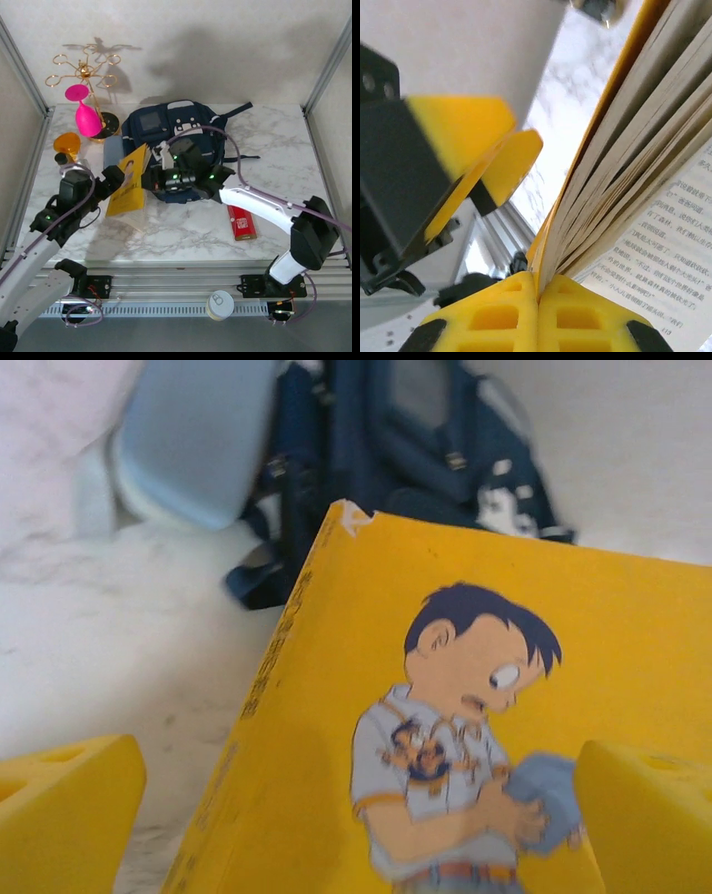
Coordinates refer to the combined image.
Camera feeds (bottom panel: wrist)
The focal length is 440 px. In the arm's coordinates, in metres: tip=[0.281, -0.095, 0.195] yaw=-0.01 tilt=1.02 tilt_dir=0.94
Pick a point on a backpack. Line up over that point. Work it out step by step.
Backpack: at (423, 449)
Spot straight below the gripper: (116, 743)
Error right in the image ~ 0.189 m
Error up in the image ~ 0.243 m
Image right, in the arm's axes = (cos(yaw), sin(yaw)) = (cos(-0.01), sin(-0.01)) = (1.000, -0.010)
Image up, in the arm's axes = (-sin(yaw), cos(yaw)) = (0.010, 1.000)
Move = error right * image right + error up * image up = 0.189 * (1.000, -0.010) + 0.243 * (0.010, 1.000) = (0.191, 0.241) m
Target = tip + move = (0.281, -0.095) + (0.191, 0.241) = (0.472, 0.146) m
Distance to move = sqrt(0.191**2 + 0.241**2) = 0.308 m
Lined up before the move (within 0.02 m)? 0.308 >= 0.02, so no
